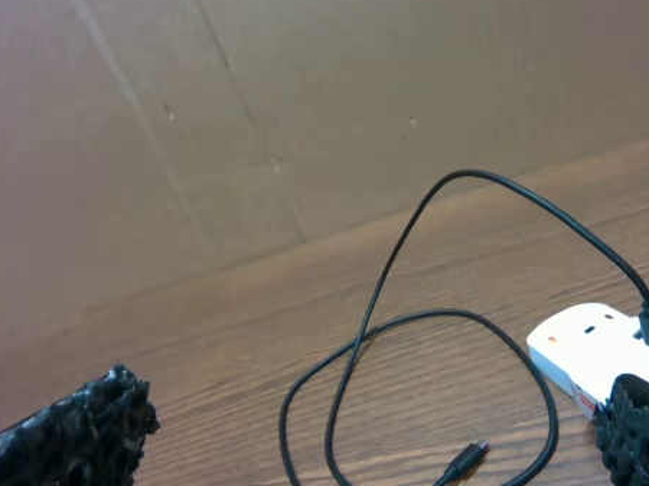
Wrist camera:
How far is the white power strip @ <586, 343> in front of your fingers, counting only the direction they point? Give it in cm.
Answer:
roughly 16.2 cm
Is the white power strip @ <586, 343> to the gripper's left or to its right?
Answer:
right
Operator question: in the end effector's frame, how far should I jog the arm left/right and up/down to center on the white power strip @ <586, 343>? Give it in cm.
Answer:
12.6 cm right and 11.7 cm down
